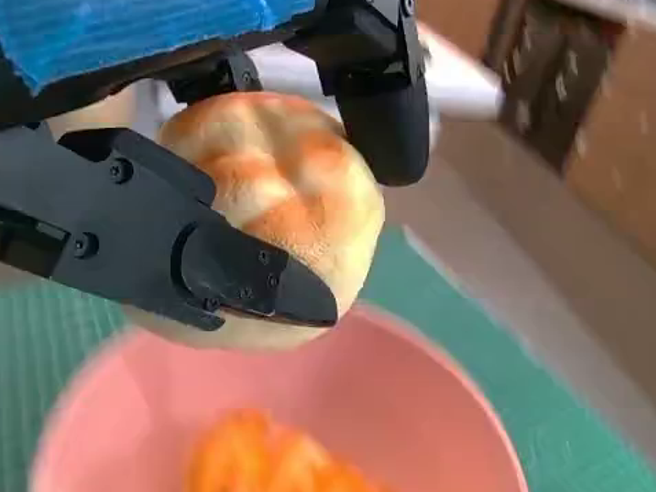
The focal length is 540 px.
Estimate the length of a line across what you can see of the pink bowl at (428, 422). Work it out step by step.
Real span: about 19.6 cm
Opposite edges: (61, 401), (486, 401)
Apparent span = 486 - 61 = 425 px
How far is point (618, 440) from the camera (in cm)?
38.5
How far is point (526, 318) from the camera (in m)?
1.722
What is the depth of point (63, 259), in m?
0.076
